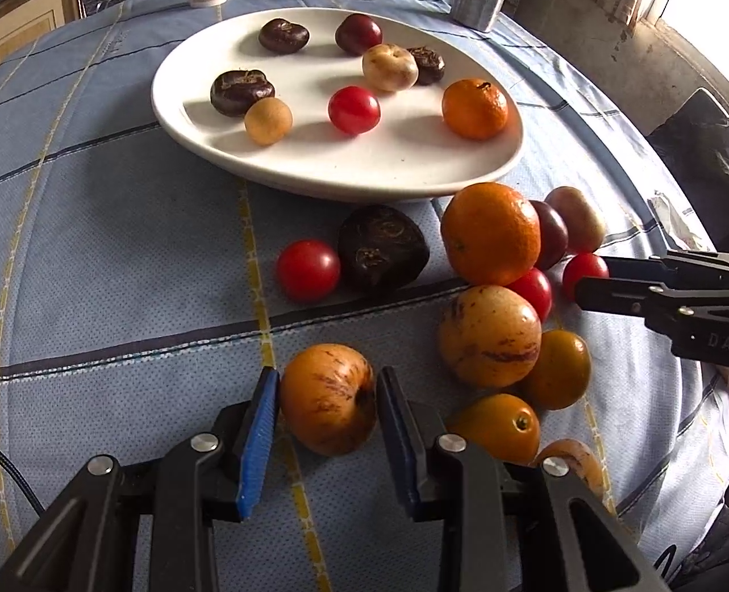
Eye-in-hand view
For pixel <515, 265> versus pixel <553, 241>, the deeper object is pixel <553, 241>.
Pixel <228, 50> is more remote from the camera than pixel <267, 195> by 3.9cm.
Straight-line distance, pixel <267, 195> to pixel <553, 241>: 15.6cm.
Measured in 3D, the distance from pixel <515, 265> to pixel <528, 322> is 2.5cm.
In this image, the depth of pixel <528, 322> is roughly 12.7cm.
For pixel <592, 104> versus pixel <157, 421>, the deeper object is pixel <592, 104>.
